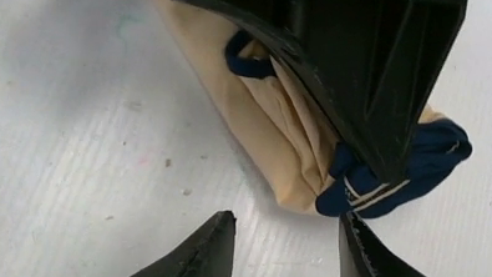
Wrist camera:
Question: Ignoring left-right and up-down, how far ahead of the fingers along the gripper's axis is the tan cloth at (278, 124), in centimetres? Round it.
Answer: 7 centimetres

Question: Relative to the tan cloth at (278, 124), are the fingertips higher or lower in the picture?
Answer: lower

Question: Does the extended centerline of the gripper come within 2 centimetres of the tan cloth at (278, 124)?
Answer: no

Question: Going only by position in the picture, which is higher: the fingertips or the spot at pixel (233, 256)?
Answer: the fingertips

